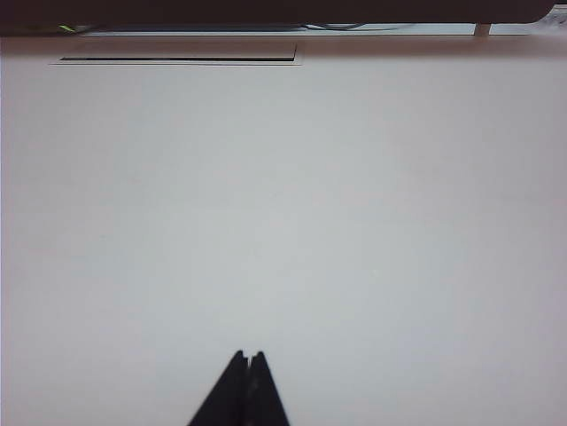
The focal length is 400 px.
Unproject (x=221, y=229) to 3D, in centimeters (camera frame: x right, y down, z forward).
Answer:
(-5.2, 1.4, 30.8)

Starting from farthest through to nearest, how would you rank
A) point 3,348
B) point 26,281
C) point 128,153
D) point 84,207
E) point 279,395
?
point 128,153, point 84,207, point 26,281, point 3,348, point 279,395

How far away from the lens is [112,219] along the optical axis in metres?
0.321

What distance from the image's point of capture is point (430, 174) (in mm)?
361

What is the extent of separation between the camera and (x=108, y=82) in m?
0.556

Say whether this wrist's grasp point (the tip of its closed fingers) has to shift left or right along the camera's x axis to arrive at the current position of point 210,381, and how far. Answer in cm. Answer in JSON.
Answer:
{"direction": "left", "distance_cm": 3.2}

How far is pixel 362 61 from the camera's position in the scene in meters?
0.601

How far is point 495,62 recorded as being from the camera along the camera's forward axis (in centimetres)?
58.3

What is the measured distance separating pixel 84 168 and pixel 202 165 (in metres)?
0.112

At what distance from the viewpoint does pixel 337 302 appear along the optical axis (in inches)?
9.84

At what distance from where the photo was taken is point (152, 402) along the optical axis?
203 millimetres

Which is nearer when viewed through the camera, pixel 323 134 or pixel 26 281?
pixel 26 281

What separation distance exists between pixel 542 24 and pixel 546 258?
2.111ft

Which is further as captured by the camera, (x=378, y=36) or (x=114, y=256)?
(x=378, y=36)

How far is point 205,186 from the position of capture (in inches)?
13.96

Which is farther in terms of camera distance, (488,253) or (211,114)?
(211,114)

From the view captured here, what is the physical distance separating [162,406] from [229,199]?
0.175 m

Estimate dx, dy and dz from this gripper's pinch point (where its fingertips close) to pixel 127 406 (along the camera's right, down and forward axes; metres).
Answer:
(-0.072, 0.060, 0.106)

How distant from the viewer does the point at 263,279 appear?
0.876 ft

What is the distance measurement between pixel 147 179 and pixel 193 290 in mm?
148

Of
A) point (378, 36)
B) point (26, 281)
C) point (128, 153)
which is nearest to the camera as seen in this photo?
point (26, 281)

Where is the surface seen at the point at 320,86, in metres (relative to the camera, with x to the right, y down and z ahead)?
(0.042, -0.164, 0.529)

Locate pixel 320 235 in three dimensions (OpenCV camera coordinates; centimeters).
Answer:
(2.4, 1.8, 30.0)

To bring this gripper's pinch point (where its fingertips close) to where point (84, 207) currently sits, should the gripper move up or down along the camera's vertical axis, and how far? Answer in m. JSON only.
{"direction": "up", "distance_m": 0.041}

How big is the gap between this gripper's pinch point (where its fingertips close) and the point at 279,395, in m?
0.120

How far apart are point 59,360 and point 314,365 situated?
0.461ft

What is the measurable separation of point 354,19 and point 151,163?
480mm
